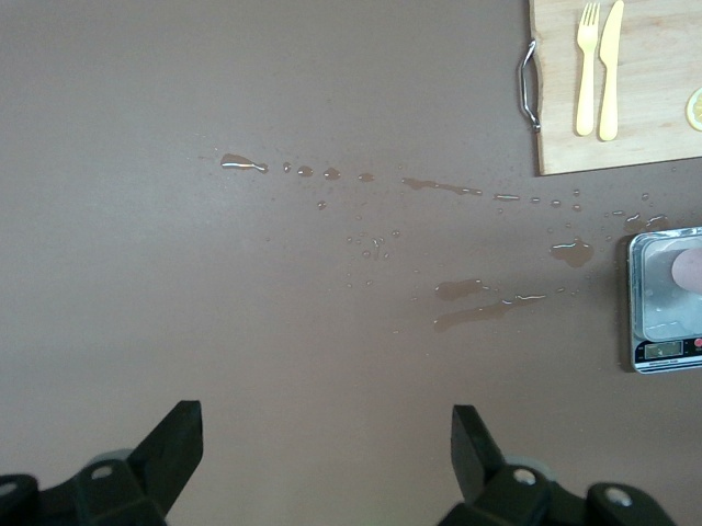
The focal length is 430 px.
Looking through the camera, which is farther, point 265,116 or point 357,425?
point 357,425

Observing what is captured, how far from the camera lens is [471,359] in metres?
0.620

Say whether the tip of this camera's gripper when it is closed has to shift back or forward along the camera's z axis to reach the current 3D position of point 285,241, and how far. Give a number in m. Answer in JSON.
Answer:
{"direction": "forward", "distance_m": 0.428}

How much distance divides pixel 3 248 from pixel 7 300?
0.075m

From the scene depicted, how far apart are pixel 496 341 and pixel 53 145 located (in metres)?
0.671

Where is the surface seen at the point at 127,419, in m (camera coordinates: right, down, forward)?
(-0.335, 0.224, 0.623)

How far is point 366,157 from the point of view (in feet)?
1.892

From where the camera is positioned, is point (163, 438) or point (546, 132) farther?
point (546, 132)

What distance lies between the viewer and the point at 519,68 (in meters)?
0.559

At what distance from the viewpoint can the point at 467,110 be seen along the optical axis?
1.866ft

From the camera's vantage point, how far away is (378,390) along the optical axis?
0.624 meters

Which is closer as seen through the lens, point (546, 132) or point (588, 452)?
point (546, 132)

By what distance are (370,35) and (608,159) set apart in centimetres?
35.7

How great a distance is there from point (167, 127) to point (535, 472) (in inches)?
23.55

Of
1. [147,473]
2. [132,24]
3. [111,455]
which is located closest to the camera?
[147,473]

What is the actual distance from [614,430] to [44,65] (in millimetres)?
953

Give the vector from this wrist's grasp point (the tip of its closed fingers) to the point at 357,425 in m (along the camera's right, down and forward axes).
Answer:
(0.014, 0.173, 0.467)

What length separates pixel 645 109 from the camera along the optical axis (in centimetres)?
55.6

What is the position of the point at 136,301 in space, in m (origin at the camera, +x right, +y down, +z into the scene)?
(-0.309, 0.049, 0.600)

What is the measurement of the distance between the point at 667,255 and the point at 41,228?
0.852m

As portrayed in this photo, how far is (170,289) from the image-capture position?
59.8cm

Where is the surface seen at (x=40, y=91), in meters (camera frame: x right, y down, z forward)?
(-0.415, -0.233, 0.557)

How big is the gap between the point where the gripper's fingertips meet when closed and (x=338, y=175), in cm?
45.6

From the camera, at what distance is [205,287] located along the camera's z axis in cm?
59.9

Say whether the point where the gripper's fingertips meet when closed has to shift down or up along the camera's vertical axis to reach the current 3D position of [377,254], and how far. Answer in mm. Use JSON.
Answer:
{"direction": "up", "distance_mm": 80}

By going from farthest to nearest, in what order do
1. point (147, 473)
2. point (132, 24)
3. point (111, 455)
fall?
point (111, 455) → point (132, 24) → point (147, 473)

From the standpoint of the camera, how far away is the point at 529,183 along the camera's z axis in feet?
1.918
